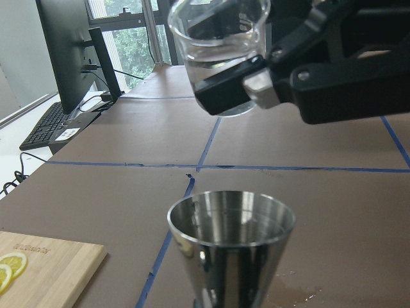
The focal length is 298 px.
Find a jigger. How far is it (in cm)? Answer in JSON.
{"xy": [231, 247], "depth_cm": 15.9}
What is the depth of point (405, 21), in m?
0.132
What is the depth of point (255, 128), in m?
0.748
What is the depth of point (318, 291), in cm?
36.3
